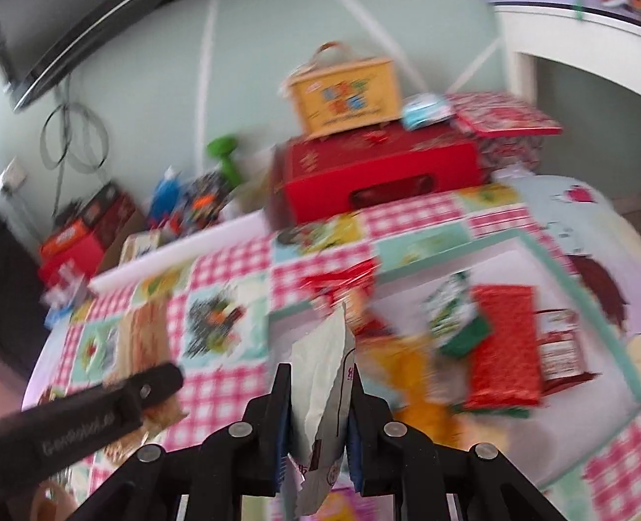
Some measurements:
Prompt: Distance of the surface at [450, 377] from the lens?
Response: 205 millimetres.

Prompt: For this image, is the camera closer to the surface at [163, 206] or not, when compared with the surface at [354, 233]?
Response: No.

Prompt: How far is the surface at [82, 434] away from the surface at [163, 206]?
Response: 684 millimetres.

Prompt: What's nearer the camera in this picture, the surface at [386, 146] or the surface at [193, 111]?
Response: The surface at [386, 146].

